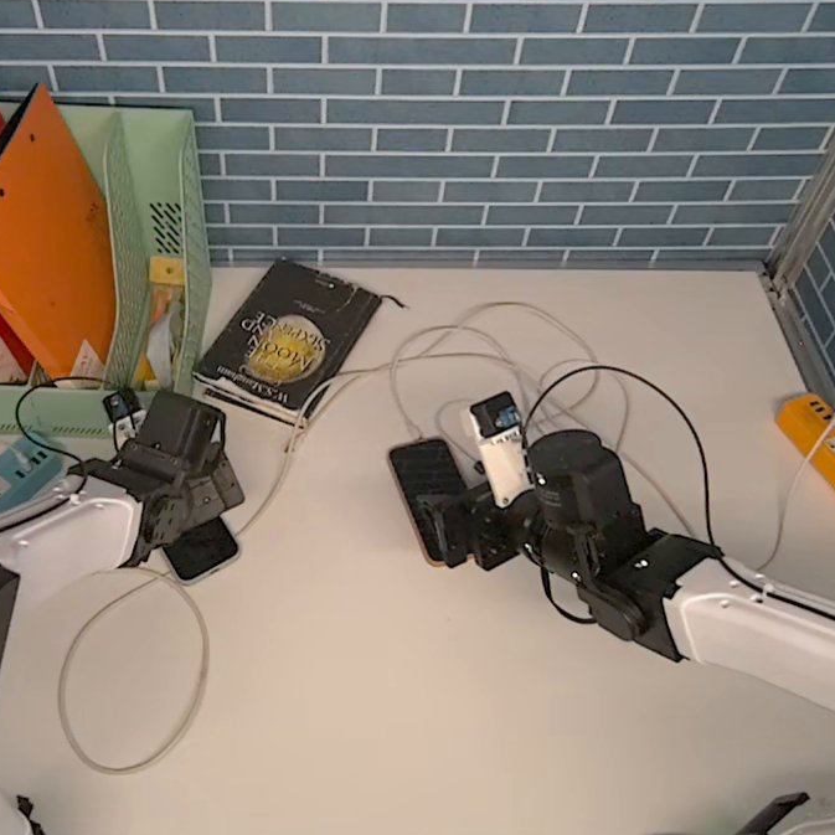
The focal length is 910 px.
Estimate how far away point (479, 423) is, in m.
0.79
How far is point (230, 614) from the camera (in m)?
0.93
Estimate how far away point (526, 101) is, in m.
1.07
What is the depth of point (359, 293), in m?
1.17
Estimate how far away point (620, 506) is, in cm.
68.2
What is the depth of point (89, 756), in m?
0.84
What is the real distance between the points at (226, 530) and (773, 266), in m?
0.85
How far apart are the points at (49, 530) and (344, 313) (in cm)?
63.5
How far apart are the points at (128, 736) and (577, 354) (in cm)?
68.7
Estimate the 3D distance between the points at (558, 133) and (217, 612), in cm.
68.4
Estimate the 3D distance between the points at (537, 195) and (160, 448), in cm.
65.9
